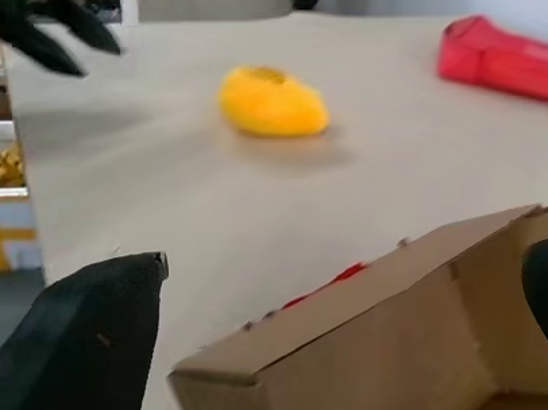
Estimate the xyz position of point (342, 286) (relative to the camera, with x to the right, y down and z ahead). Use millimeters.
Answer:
(22, 26, 171)

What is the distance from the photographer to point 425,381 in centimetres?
22.1

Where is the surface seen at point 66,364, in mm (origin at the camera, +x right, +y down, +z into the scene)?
(-25, 19, 65)

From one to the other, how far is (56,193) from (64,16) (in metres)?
0.18

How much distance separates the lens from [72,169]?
1.402 ft

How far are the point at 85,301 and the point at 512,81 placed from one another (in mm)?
654

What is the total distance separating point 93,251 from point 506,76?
0.52 meters

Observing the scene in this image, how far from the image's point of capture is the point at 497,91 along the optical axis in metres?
0.66

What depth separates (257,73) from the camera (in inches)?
18.58

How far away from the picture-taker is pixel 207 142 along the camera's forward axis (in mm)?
481

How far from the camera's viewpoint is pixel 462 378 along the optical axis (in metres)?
0.23

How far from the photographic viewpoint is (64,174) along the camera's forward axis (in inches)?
16.58

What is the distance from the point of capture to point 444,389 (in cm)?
22.8

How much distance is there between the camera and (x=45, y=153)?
44.6 cm

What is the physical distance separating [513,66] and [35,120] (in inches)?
20.44

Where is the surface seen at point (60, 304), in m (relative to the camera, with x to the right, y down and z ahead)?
(-0.028, 0.013, 0.073)

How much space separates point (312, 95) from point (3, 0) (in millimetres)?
250
